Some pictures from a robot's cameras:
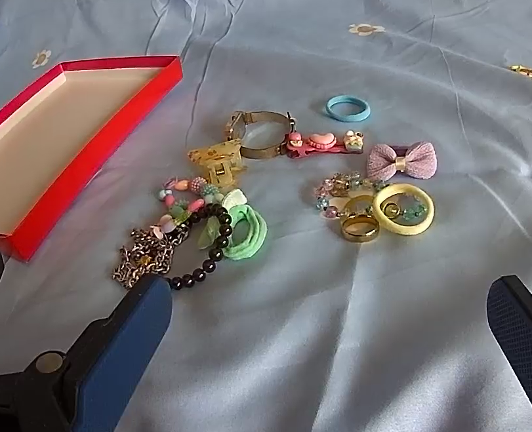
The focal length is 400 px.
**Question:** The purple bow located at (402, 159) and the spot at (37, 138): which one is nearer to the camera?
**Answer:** the purple bow located at (402, 159)

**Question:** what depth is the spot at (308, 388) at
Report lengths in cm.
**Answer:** 16.0 centimeters

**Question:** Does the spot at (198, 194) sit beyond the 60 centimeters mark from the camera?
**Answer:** no

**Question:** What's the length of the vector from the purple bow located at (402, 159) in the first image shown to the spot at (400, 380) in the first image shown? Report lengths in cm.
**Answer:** 15.8 centimeters

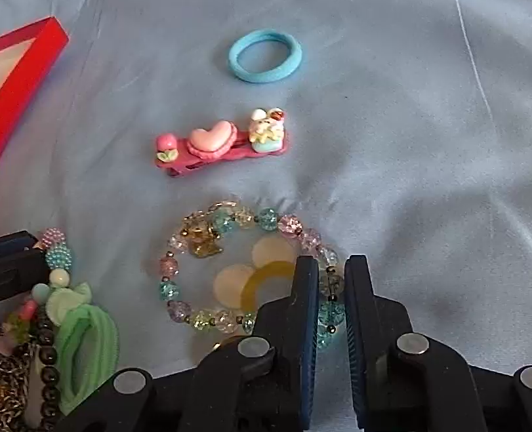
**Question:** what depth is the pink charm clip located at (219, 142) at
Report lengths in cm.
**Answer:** 16.4 centimeters

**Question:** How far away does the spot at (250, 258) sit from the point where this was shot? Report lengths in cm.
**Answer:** 14.3 centimeters

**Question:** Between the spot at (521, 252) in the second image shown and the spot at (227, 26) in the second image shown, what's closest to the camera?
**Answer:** the spot at (521, 252) in the second image shown

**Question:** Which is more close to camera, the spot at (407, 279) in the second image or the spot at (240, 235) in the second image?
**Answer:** the spot at (407, 279) in the second image

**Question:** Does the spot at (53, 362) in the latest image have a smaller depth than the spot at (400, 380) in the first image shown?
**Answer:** yes

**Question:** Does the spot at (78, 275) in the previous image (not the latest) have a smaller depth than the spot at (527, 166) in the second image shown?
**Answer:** no

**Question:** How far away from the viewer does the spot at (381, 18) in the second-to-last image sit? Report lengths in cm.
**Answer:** 46.5 centimeters

